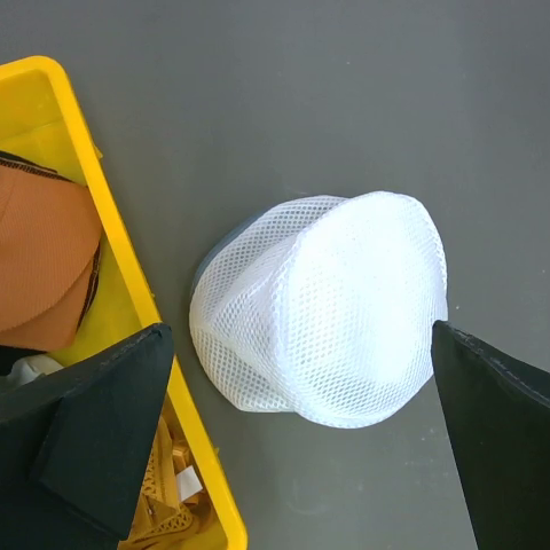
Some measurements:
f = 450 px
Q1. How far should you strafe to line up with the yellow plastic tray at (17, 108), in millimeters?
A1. left 211 mm

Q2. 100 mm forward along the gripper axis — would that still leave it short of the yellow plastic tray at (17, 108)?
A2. yes

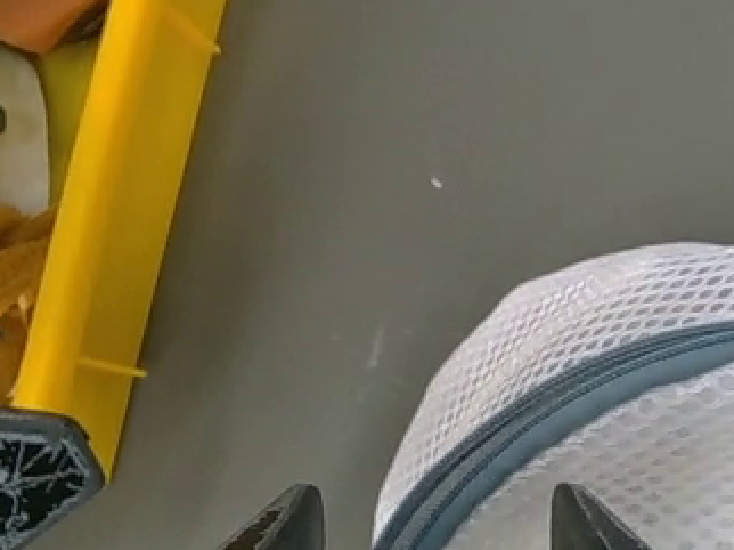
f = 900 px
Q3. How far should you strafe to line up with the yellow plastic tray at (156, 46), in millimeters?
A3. left 96 mm

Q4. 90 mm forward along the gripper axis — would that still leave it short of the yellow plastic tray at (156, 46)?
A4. yes

